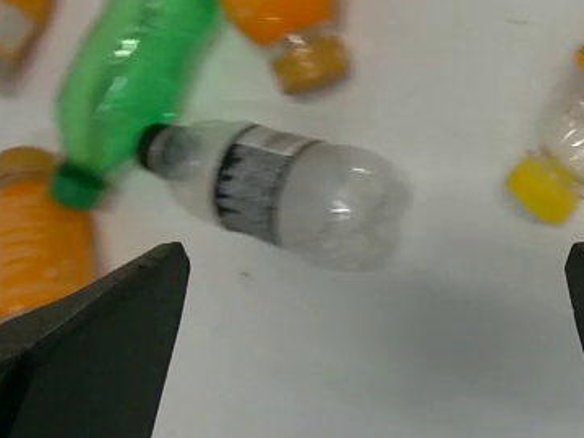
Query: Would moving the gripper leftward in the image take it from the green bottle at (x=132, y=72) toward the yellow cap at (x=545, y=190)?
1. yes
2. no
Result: 2.
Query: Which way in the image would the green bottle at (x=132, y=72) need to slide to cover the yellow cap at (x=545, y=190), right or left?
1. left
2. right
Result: 2.
